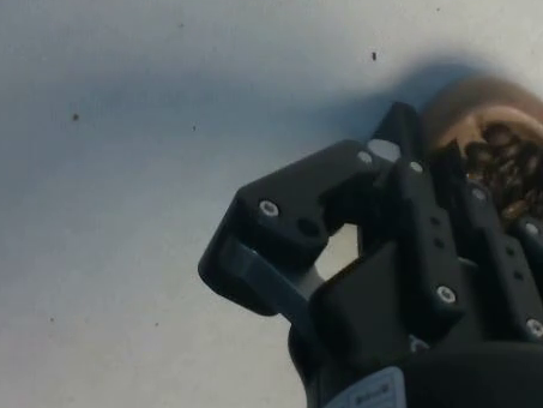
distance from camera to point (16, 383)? 32.2 centimeters
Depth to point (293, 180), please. 18.1 centimeters
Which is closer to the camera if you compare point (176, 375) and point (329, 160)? point (329, 160)
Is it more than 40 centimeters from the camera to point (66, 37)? no
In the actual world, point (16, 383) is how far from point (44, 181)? 11.0 centimeters
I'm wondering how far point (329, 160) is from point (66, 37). 9.2 centimeters
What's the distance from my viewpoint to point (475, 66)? 25.4 centimeters
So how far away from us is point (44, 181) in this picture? 26.0 centimeters
